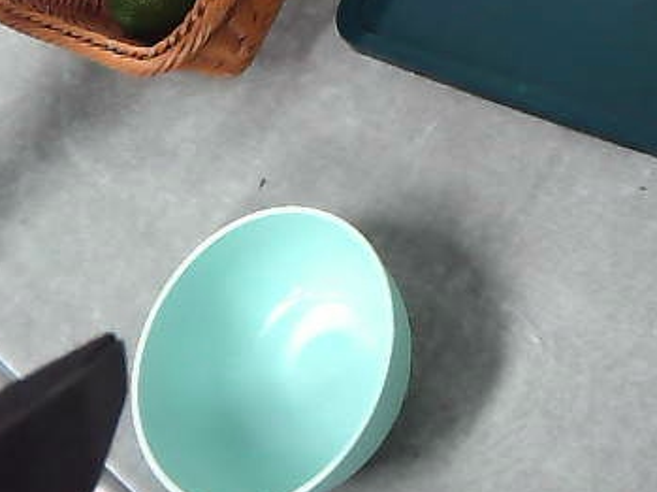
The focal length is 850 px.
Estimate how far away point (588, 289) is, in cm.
34.6
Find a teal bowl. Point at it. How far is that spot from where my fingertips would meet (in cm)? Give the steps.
Where the fingertips would meet: at (443, 358), depth ≈ 12.3 cm
Teal bowl: at (273, 349), depth ≈ 38.5 cm
Forward = object depth - fingertip depth = 38.5 - 12.3 = 26.2 cm
Right of the fingertips ≈ -7.5 cm
Down from the fingertips ≈ 5.9 cm
Total distance = √(forward² + right² + down²) = √(26.2² + (-7.5)² + 5.9²) = 27.9 cm
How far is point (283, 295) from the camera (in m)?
0.39
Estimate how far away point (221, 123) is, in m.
0.47
